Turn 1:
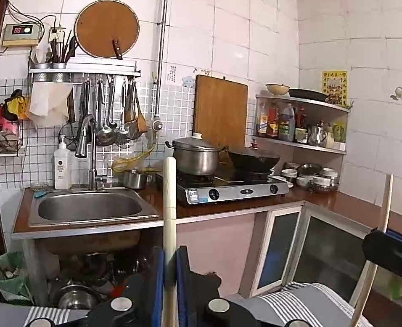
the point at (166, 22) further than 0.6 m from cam Yes.
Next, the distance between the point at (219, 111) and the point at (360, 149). 1.10 m.
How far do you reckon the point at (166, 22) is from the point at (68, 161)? 1.00 m.
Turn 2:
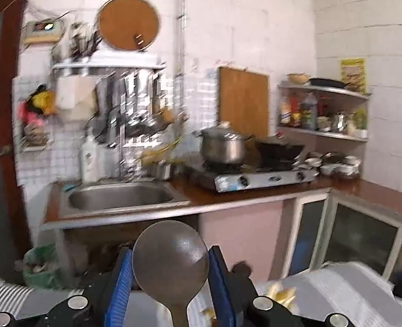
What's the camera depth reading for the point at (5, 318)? 0.05 m.
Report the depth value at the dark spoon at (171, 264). 0.11 m.
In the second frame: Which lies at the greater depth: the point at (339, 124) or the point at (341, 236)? The point at (339, 124).
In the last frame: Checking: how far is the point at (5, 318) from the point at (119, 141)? 1.31 m.
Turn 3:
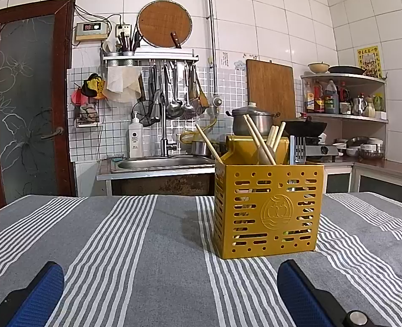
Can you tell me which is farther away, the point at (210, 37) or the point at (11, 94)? The point at (210, 37).
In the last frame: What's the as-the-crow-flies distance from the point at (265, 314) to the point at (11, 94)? 1.77 m.
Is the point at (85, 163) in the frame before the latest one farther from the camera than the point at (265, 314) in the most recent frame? Yes.
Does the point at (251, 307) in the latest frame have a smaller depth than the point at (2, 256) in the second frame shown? Yes.
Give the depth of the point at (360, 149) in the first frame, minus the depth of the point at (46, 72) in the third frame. 0.34 m.
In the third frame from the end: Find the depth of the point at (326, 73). 1.93 m.
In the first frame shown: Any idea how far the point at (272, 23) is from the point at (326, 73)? 0.60 m.
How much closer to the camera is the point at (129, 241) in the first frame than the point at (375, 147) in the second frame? 0.63 m.
